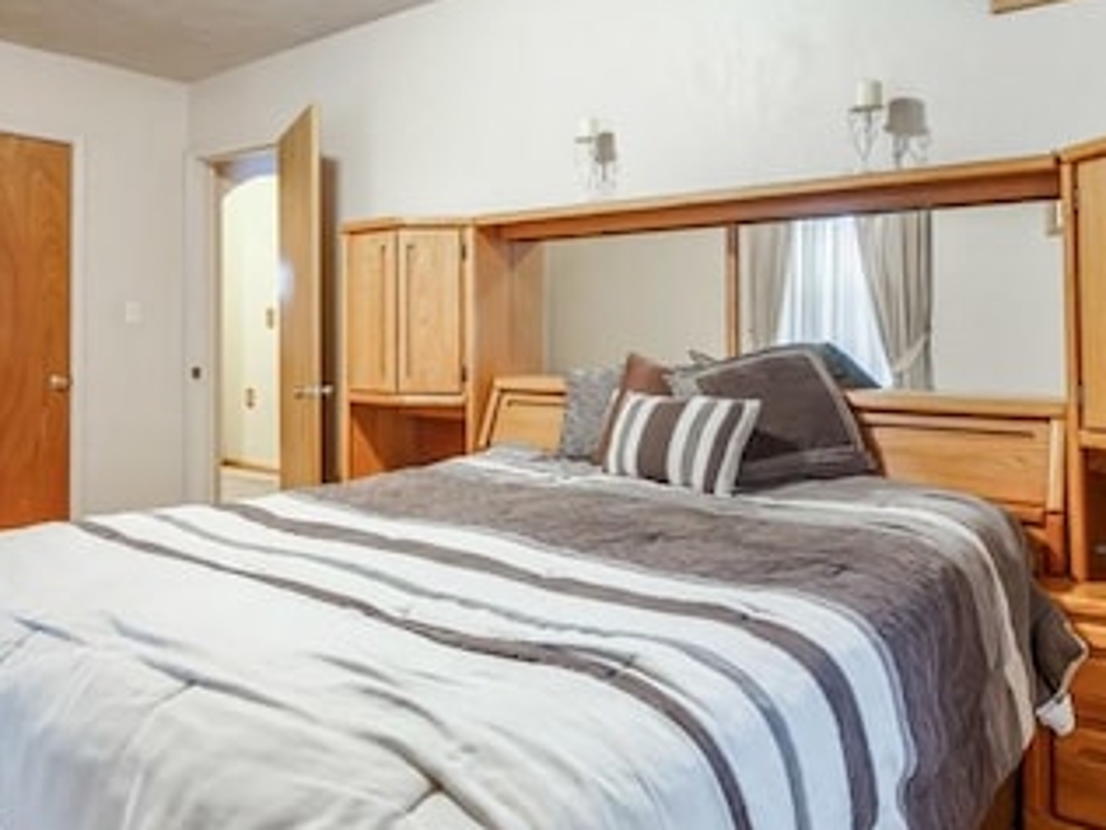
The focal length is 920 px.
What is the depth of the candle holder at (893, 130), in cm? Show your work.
Endpoints: (870, 79), (870, 170)
Physical size: about 26.0 cm
Size in the image = 170 - 79 = 91 px
Distance = focal length * physical size / size in the image = 920 * 26.0 / 91 = 262.9 cm
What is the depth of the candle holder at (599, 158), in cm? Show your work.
Endpoints: (591, 118), (608, 197)
Physical size: about 29.5 cm
Size in the image = sqrt((608 - 591)^2 + (197 - 118)^2) = 81 px
Distance = focal length * physical size / size in the image = 920 * 29.5 / 81 = 335.1 cm
